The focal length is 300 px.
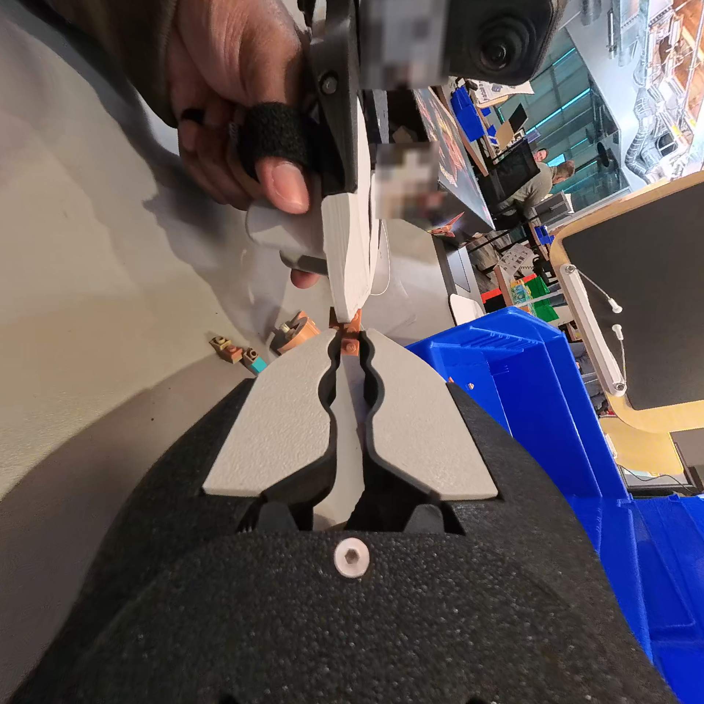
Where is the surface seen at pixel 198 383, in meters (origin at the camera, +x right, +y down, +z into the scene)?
(-0.083, 0.017, 0.159)

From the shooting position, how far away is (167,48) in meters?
0.139

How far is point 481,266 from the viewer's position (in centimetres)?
419.8

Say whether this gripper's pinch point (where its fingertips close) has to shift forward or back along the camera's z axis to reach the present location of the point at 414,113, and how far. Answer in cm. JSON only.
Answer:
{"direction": "forward", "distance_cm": 28.4}

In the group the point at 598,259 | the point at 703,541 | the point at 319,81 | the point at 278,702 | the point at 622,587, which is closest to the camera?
the point at 278,702

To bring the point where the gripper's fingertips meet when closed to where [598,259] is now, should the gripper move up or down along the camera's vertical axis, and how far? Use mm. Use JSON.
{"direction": "up", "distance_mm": 135}

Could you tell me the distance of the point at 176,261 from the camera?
0.562 feet

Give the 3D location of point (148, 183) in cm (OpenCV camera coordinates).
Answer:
(-12.0, -9.9, 17.4)

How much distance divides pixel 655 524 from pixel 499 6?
18.34 inches

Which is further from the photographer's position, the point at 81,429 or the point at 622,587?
the point at 622,587

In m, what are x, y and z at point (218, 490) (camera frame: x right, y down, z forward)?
(-0.029, 0.030, 0.063)

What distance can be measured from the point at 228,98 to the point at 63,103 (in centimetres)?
9.0

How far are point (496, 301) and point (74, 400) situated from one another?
1.907 m

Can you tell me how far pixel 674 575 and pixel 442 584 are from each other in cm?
34.4

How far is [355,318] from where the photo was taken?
148 millimetres

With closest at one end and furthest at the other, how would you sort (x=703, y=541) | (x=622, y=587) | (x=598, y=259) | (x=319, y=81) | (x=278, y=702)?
(x=278, y=702)
(x=319, y=81)
(x=622, y=587)
(x=703, y=541)
(x=598, y=259)

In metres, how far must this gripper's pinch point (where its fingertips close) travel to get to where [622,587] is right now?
0.279

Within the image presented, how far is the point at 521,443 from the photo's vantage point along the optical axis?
1.348 ft

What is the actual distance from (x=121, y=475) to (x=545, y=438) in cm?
45.0

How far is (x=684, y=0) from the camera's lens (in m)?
3.724

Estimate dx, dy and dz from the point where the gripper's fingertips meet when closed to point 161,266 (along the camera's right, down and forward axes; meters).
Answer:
(-0.105, -0.039, 0.020)

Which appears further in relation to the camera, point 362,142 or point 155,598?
point 362,142

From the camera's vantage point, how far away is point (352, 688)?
0.038m

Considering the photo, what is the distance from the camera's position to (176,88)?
153mm

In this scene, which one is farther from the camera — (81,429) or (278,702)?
(81,429)

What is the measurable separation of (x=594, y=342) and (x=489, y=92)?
2.774 metres

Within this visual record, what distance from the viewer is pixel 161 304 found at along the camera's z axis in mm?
158
